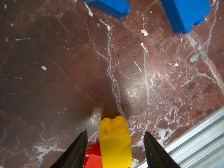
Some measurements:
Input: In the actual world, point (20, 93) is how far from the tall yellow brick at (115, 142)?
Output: I'd say 12 centimetres.
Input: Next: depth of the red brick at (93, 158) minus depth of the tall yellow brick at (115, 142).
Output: The red brick at (93, 158) is 2 centimetres farther back.
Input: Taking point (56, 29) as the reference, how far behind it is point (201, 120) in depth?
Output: About 4 centimetres.
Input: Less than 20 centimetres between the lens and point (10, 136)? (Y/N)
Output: Y
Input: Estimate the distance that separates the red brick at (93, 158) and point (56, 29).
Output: About 14 centimetres apart.
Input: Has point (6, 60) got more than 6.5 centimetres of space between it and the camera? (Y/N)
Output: Y
